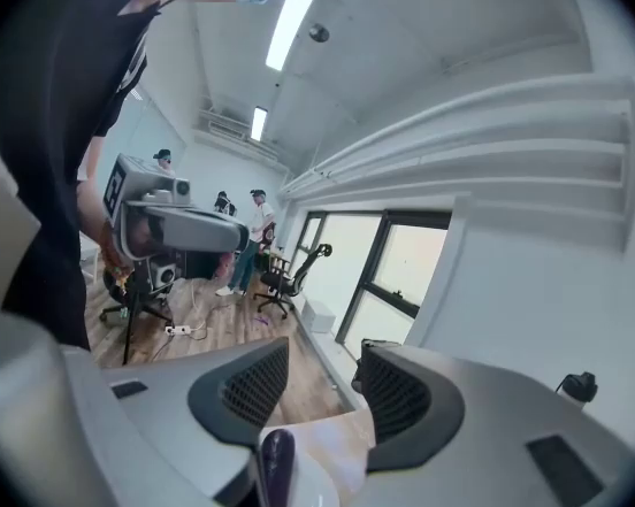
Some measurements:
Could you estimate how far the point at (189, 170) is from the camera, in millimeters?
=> Maybe 3592 millimeters.
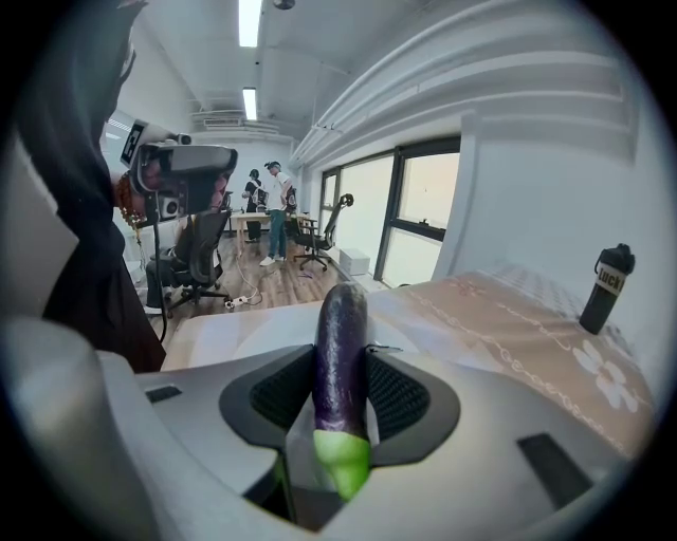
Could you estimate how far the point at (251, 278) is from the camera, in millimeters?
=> Maybe 2044 millimeters.
